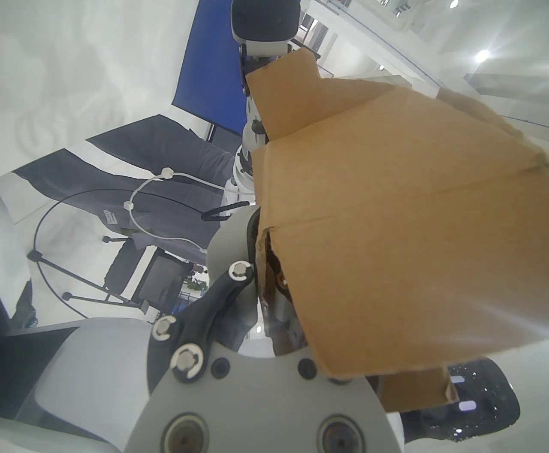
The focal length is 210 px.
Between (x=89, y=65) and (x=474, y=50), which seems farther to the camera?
(x=474, y=50)

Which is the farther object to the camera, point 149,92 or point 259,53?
point 149,92

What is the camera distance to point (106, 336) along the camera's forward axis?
13.78 inches

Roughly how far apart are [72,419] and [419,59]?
26.556ft

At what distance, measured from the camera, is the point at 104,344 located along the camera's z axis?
1.098ft

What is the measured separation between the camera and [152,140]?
0.756 meters

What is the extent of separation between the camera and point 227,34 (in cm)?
50.0

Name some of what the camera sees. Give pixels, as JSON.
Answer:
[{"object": "carton", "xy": [386, 223]}]

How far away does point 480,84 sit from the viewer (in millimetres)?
4052

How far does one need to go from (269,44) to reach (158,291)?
6.119ft

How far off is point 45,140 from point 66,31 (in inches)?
4.15

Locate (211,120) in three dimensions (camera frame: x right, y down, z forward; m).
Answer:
(-0.168, -0.325, 0.624)

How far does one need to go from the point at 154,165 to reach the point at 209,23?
1.647 ft

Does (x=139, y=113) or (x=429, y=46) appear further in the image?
(x=429, y=46)

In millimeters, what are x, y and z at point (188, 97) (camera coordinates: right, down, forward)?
(-226, -373, 579)

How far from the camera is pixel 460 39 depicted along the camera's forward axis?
3.992 m

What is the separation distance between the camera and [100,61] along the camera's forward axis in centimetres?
22.0

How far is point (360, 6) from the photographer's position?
4.682m
